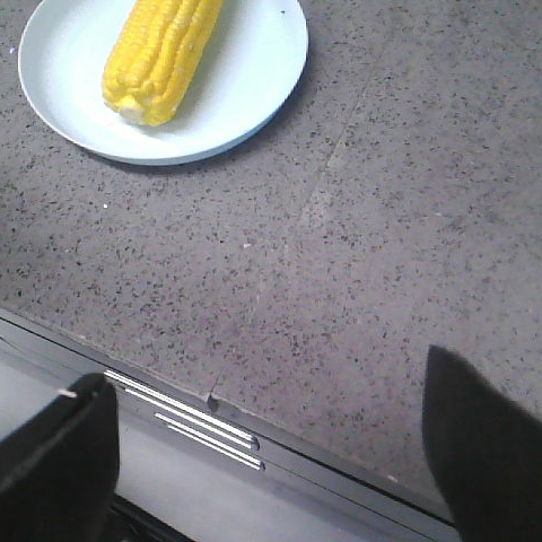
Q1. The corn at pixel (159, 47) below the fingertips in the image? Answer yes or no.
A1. No

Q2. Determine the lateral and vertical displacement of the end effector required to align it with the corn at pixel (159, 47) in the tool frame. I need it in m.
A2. Left 0.063 m; up 0.071 m

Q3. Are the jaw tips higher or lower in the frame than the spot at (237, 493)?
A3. Higher

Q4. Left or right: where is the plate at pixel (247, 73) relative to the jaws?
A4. Left

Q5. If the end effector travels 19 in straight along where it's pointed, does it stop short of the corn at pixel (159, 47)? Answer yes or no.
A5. No

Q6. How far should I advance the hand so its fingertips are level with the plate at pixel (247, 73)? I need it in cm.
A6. Around 28.8 cm

